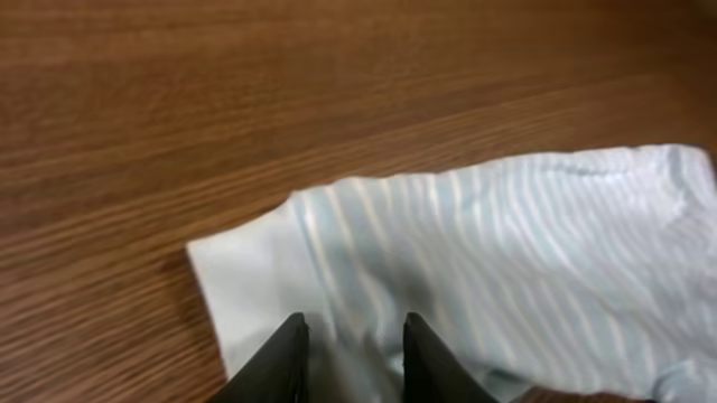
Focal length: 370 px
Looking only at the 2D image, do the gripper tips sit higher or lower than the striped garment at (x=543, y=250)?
In the 2D image, the gripper tips appear lower than the striped garment at (x=543, y=250).
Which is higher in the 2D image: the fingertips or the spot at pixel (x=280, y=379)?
In the 2D image, the fingertips appear higher than the spot at pixel (x=280, y=379).
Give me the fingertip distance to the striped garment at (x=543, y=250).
The striped garment is 10.7 cm away.
